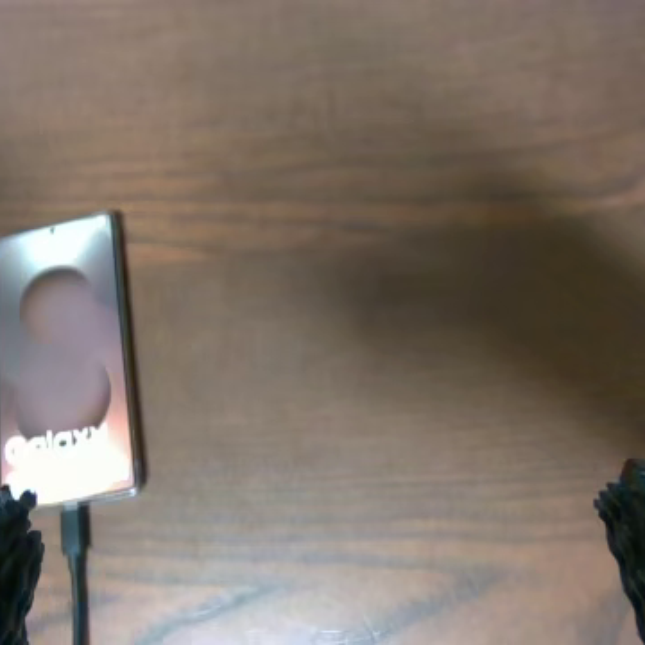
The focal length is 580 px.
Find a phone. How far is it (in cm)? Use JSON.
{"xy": [65, 384], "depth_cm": 32.6}
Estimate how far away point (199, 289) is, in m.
0.34
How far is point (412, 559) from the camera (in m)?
0.28
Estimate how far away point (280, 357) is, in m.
0.32
